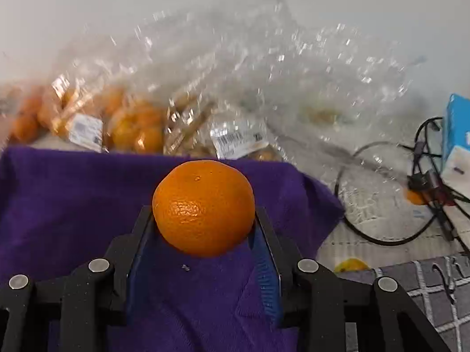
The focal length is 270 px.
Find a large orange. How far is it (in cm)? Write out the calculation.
Pixel: (203, 201)
Edges: (157, 187), (250, 228)
Size in the image = √((250 − 157)² + (228 − 187)²) = 102 px
Physical size ≈ 4.0 cm
Distance = focal length × physical size ÷ size in the image = 270 × 4.0 ÷ 102 = 10.6 cm
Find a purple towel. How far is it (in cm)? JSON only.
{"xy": [48, 211], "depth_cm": 24.3}
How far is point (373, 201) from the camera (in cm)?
22.8
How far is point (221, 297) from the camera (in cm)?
17.8
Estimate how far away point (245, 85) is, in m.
0.28
